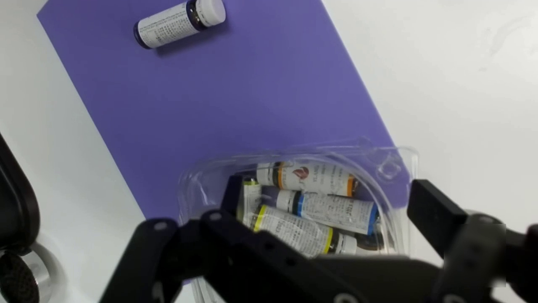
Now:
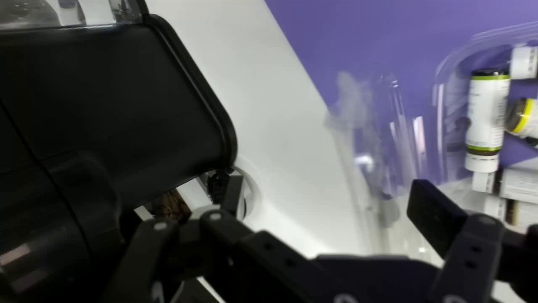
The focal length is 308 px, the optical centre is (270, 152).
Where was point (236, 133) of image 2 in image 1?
[38, 205]
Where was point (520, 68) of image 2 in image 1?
[262, 178]
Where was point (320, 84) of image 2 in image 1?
[122, 164]
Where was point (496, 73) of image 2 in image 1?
[252, 179]
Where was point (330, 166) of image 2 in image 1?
hidden
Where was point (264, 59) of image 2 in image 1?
[68, 130]
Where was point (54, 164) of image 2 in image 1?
out of view
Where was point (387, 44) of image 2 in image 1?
[178, 136]
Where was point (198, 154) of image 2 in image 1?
out of view
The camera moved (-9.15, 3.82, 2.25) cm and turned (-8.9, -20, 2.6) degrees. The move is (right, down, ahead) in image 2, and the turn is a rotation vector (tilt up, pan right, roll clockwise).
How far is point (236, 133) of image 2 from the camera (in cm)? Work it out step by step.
In image 1: (38, 205)
Lens distortion: small
Corrected for the turn = (38, 205) rotated by (8.9, 20, -2.6) degrees = (179, 158)
Parallax in x = 179 - 236 = -57 px
Pixels from centre = 179 - 270 = -91 px
Depth = (focal length · move right - pixels from centre · move ahead) / parallax = (308 · (-9.15) - (-91) · 2.25) / (-57) = (-2818.2 - (-204.75)) / (-57) = -2613.45 / (-57) = 45.8 cm
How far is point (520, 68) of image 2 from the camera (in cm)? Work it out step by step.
In image 1: (262, 178)
Lens distortion: small
Corrected for the turn = (262, 178) rotated by (8.9, 20, -2.6) degrees = (373, 127)
Parallax in x = 373 - 520 = -147 px
Pixels from centre = 373 - 270 = 103 px
Depth = (focal length · move right - pixels from centre · move ahead) / parallax = (308 · (-9.15) - 103 · 2.25) / (-147) = (-2818.2 - 231.75) / (-147) = -3049.95 / (-147) = 20.7 cm
